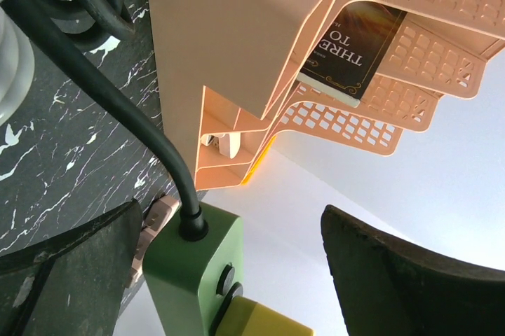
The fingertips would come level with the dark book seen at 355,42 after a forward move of 22.3 cm.
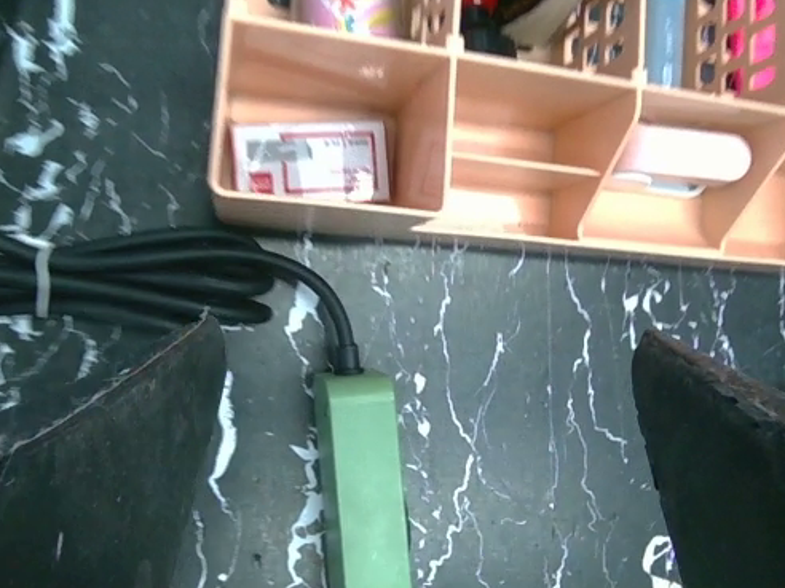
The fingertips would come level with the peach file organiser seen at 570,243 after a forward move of 12.7 cm.
